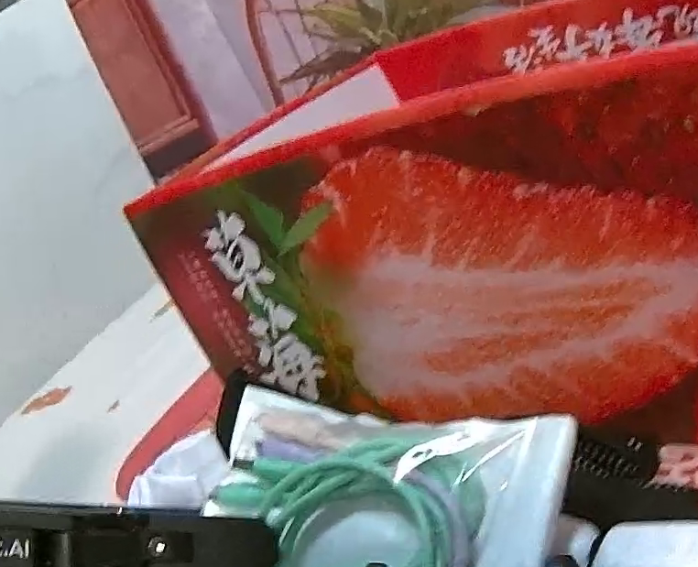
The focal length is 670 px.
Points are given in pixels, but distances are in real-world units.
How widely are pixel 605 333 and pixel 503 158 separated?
6.0cm

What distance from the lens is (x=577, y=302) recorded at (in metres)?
0.192

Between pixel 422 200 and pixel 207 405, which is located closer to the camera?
pixel 422 200

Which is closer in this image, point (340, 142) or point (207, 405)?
point (340, 142)

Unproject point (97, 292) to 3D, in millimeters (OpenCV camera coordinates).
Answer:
(-473, 2, 1233)

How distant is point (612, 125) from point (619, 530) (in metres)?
0.100

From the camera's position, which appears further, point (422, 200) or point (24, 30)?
point (24, 30)

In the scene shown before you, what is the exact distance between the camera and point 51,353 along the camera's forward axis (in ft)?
3.989

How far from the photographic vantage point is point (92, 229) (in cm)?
121.1

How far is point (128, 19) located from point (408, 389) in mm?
857

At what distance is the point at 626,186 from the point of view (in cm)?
16.5

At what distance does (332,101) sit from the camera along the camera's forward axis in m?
0.400

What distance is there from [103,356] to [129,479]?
23.4 centimetres

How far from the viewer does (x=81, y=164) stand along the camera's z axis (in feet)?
3.880

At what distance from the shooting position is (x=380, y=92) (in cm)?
43.2

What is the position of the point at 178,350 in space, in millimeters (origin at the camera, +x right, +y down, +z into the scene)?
(-123, 44, 483)

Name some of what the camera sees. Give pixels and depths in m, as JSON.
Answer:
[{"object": "black sock", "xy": [630, 474], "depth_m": 0.192}, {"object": "box", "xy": [594, 290], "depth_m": 0.187}]

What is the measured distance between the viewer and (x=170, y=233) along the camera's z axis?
27.7 cm
